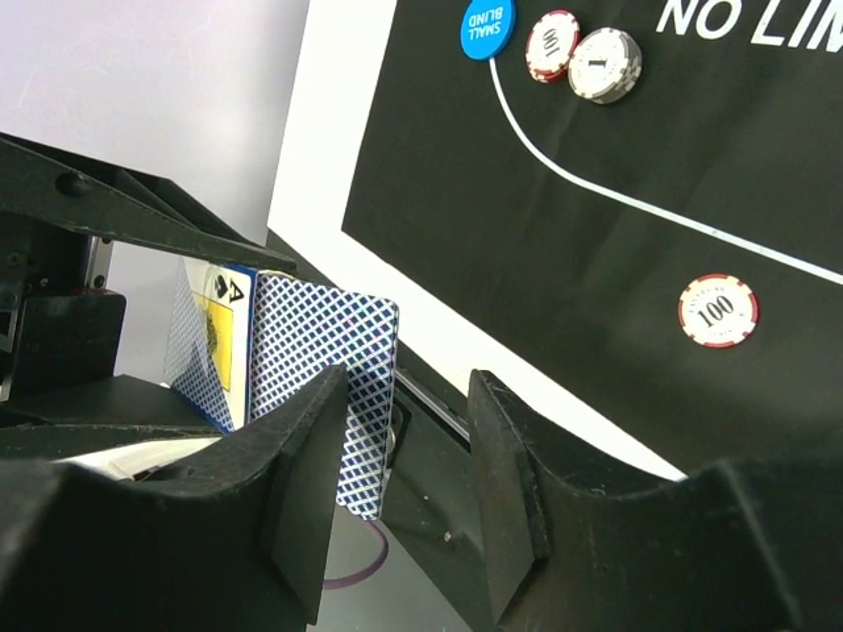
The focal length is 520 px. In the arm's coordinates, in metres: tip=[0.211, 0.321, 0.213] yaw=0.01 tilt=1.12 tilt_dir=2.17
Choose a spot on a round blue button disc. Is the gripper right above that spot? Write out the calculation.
Round blue button disc: at (490, 19)
Spot straight below the gripper: (408, 379)
Error right in the image ~ -0.145 m (measured in the arm's xy plane; from this camera angle, the point appears right of the landing spot)
Error up in the image ~ 0.232 m
Image right, in the arm's axes = (cos(yaw), sin(yaw)) = (cos(0.01), sin(0.01)) = (1.000, 0.010)
Image up, in the arm's axes = (-sin(yaw), cos(yaw)) = (-0.010, 1.000)
Move = error right * image right + error up * image up = -0.145 * (1.000, 0.010) + 0.232 * (-0.010, 1.000) = (-0.147, 0.231) m
New position = tip + move = (0.211, 0.321) + (-0.147, 0.231) = (0.064, 0.552) m
Distance to move = sqrt((-0.147)**2 + 0.231**2) = 0.274 m
Lined up (within 0.02 m)? 0.274 >= 0.02, so no
